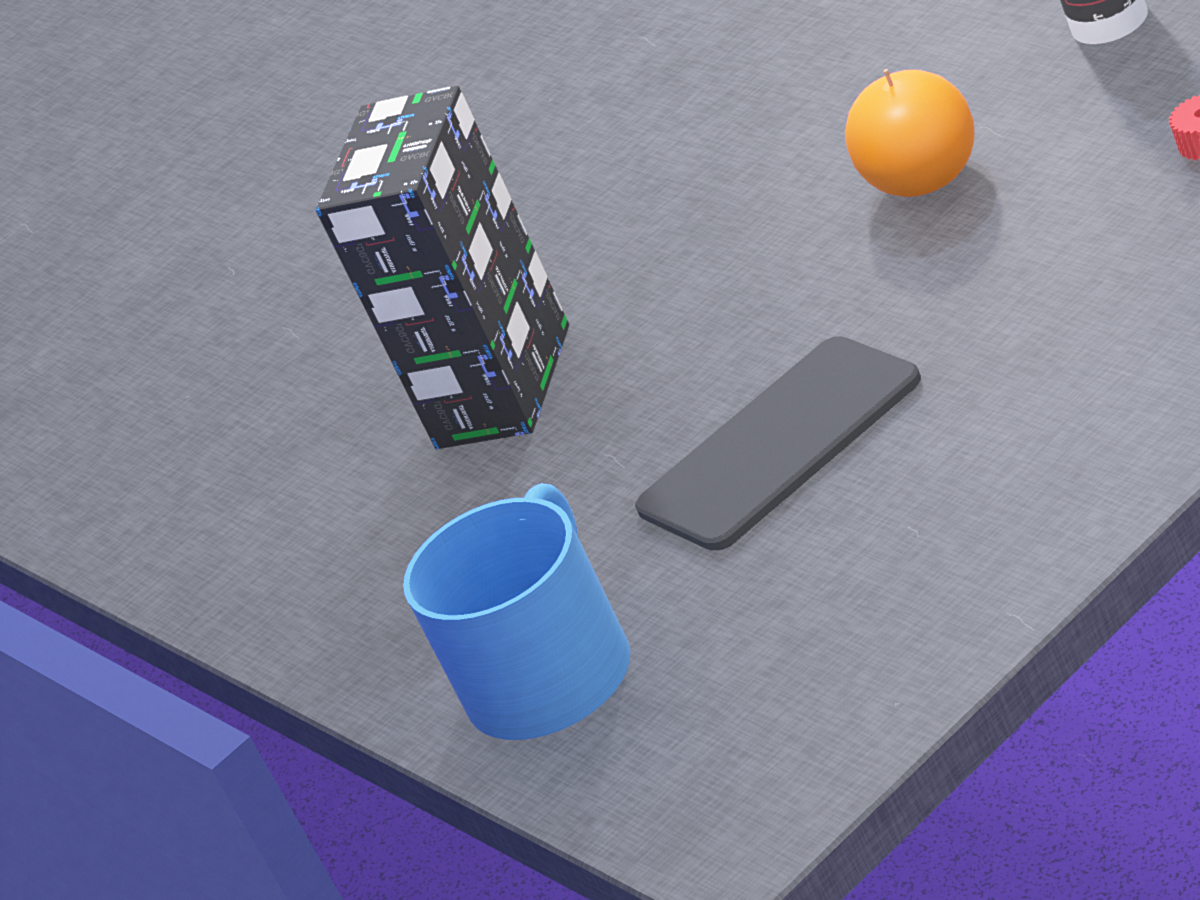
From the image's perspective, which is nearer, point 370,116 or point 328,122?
point 370,116

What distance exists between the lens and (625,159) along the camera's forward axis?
7.315ft

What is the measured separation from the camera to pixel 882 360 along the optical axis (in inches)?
77.12

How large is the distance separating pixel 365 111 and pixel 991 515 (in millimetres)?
429

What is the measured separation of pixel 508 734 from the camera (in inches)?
72.31

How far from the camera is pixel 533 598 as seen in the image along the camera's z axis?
179.0cm

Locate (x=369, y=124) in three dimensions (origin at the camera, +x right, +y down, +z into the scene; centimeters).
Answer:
(-12.3, -17.4, 202.0)

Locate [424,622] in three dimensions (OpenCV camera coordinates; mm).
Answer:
(-84, 83, 1812)

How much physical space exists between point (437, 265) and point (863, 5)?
1.364 ft

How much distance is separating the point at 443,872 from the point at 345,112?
2.218 feet

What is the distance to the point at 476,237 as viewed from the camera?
79.11 inches

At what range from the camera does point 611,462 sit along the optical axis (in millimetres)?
1991

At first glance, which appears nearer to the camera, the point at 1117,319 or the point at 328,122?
the point at 1117,319

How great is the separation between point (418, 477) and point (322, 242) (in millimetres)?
284

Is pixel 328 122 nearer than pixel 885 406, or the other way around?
pixel 885 406

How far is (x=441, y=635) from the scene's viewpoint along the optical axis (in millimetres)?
1807

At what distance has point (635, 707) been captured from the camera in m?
1.823
